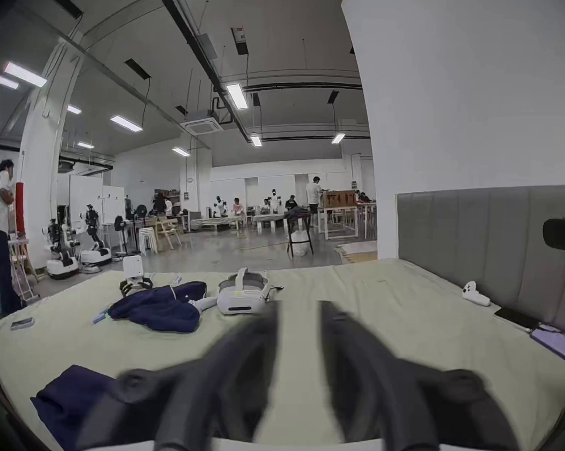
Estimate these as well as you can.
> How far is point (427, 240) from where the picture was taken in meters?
0.81 m.
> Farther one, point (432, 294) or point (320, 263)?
Point (320, 263).
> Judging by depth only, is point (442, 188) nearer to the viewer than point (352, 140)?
Yes.
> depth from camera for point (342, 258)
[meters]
2.95 m.
